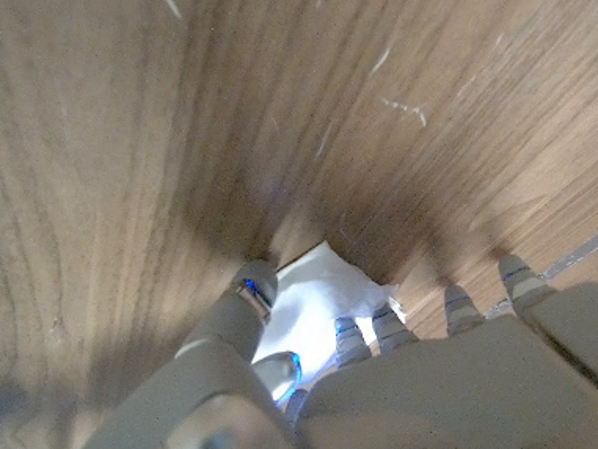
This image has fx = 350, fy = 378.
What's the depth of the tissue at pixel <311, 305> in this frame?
The tissue at pixel <311, 305> has a depth from the camera of 6 inches.

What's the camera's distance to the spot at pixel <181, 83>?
The spot at pixel <181, 83> lies at roughly 4 inches from the camera.

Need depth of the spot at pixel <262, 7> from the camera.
From the lens, the spot at pixel <262, 7> is about 4 inches away.

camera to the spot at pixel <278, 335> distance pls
Along the camera's viewing axis, the spot at pixel <278, 335> is 7 inches out.

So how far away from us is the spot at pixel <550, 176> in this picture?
The spot at pixel <550, 176> has a depth from the camera of 5 inches.

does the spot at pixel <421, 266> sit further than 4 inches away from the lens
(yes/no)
yes

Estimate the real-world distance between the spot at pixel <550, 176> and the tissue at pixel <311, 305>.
Measured point to point, the spot at pixel <550, 176> and the tissue at pixel <311, 305> are 5 inches apart.

